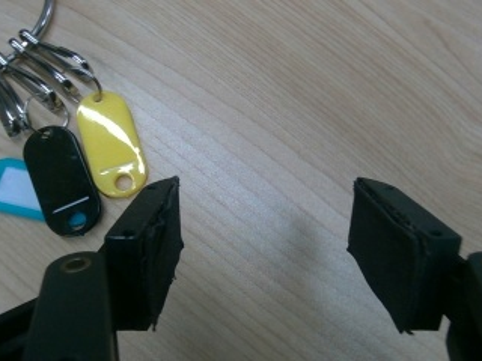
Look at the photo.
**Question:** Suppose the image is mirrored so that its left and right trade places. Is the black tag seen at (54, 158) then on the left or right side?
**Answer:** Right.

**Question:** If the yellow tag seen at (116, 161) is the target, which direction of camera turn would worsen the aim, right or left?
**Answer:** Right.

**Question:** With the photo rotated by one half turn, is the blue tag seen at (5, 191) to the left or right of the yellow tag seen at (116, 161)?
**Answer:** Right.

**Question:** Suppose the blue tag seen at (5, 191) and a cup placed at the exact middle of the image trade positions. Which way does the cup travel, left or right?
**Answer:** Left.

